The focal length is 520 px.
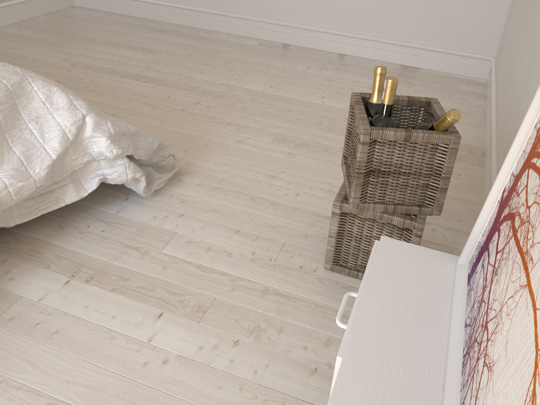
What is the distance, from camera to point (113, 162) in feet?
5.99

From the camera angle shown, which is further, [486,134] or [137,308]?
[486,134]

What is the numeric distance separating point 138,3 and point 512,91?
9.90 ft

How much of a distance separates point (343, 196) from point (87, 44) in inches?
101

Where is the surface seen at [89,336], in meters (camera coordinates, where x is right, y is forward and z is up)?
(-0.49, 1.46, -0.36)

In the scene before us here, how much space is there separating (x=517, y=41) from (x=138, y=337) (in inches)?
80.5

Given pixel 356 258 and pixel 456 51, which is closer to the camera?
pixel 356 258

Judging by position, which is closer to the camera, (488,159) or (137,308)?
(137,308)

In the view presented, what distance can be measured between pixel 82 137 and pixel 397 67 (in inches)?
94.3

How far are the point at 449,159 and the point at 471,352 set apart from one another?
0.76m

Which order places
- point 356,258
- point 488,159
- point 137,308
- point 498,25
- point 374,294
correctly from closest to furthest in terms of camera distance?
point 374,294 < point 137,308 < point 356,258 < point 488,159 < point 498,25

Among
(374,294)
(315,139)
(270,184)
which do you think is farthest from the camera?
(315,139)

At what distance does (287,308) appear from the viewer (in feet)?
5.21

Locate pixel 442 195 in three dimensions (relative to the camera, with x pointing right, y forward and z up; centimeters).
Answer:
(50, 151, 2)

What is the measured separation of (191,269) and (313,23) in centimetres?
248

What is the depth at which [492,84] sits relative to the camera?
9.40 ft

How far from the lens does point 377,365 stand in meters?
0.88

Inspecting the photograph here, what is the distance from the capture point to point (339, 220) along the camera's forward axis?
5.30 ft

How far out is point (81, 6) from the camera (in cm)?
422

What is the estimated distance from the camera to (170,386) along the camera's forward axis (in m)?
1.35

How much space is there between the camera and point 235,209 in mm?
1986

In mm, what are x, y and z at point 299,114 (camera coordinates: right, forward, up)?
(156, 2723, 461)

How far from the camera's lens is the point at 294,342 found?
58.5 inches
